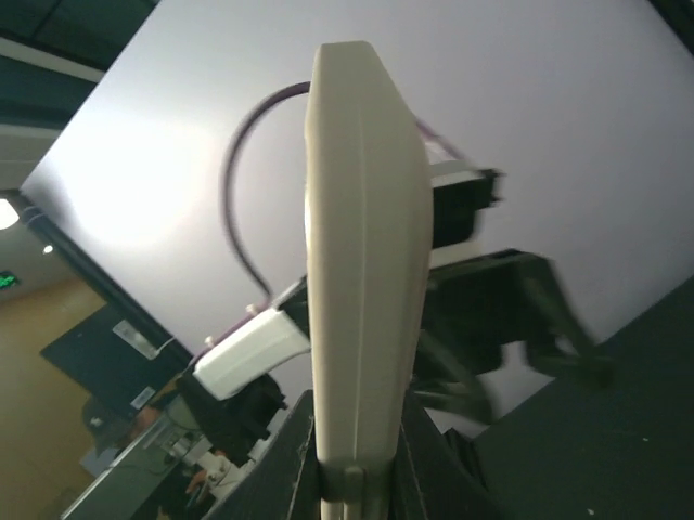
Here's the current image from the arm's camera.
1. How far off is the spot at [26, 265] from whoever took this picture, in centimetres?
352 centimetres
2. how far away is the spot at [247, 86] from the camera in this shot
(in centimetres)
72 centimetres
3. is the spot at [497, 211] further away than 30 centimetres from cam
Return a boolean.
True
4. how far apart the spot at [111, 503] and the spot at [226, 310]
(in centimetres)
50 centimetres
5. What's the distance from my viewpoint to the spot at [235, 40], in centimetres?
70 centimetres
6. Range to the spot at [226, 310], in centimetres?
83 centimetres
